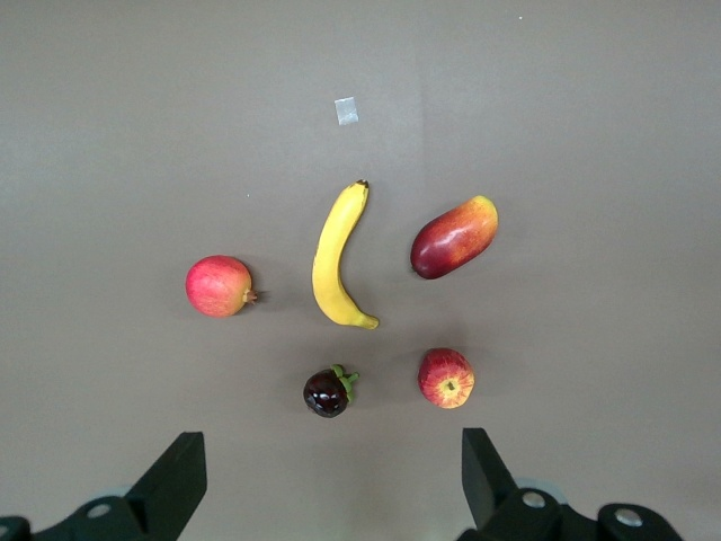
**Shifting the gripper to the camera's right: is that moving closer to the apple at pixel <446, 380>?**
yes

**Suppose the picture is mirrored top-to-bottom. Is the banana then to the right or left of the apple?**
left

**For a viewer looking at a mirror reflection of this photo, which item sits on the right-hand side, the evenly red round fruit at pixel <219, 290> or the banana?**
the evenly red round fruit

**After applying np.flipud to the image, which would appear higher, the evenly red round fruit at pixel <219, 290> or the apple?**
the apple

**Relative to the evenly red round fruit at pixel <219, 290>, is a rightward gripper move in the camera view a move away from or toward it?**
away from

